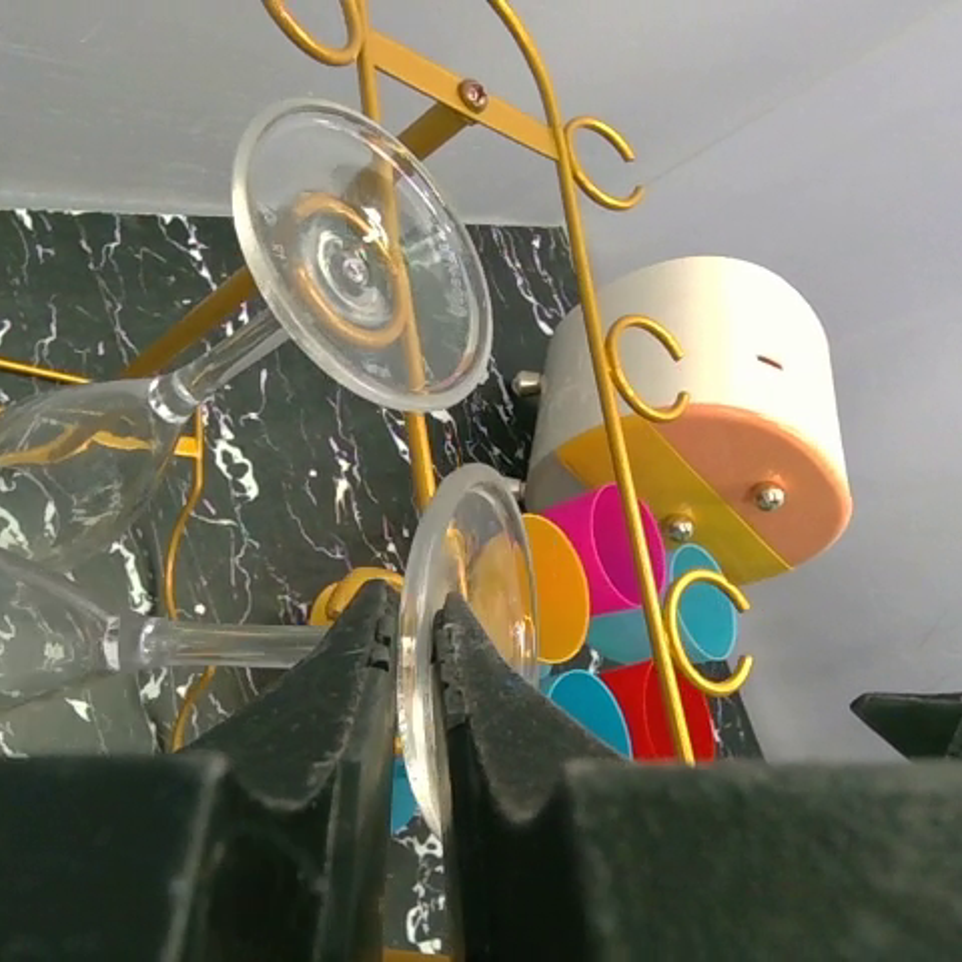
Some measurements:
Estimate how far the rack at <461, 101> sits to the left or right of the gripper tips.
Right 1.2 centimetres.
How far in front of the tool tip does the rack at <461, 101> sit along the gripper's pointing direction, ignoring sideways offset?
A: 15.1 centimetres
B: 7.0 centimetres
A
